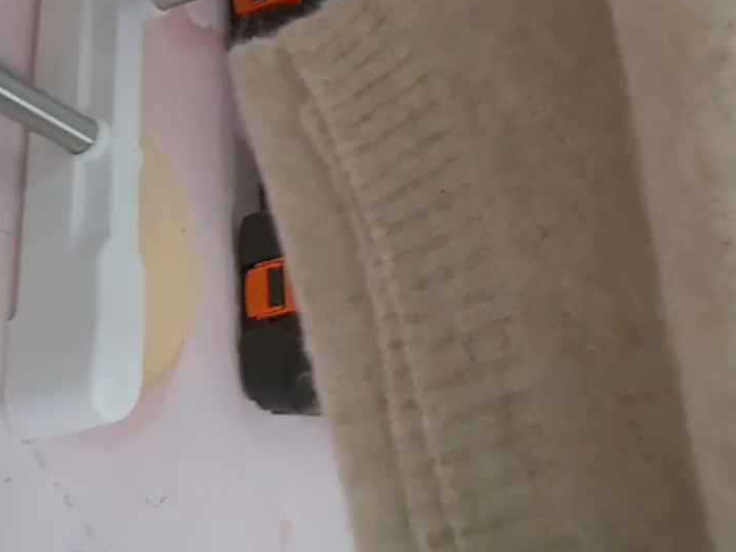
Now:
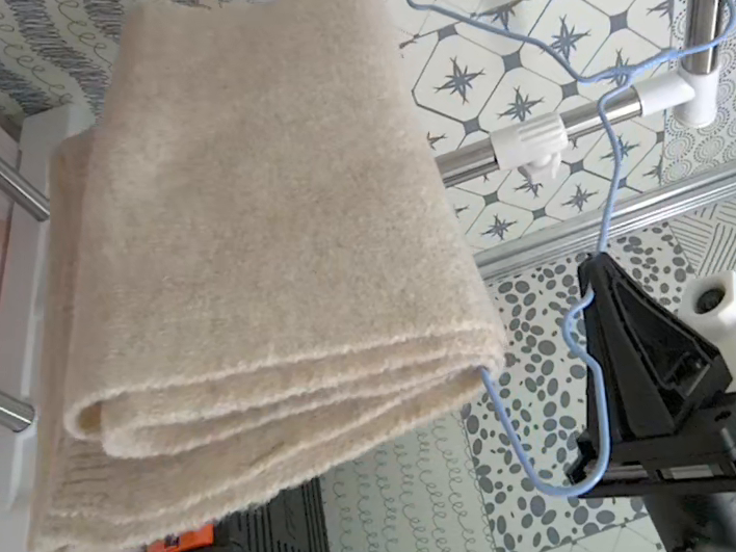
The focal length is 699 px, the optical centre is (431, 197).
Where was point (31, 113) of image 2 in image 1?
out of view
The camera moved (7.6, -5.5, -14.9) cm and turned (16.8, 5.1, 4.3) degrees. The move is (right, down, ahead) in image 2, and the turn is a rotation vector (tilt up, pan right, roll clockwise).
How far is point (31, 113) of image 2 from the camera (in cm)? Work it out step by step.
Same point in image 1: out of view, so can't triangulate
Estimated depth ≈ 61.3 cm
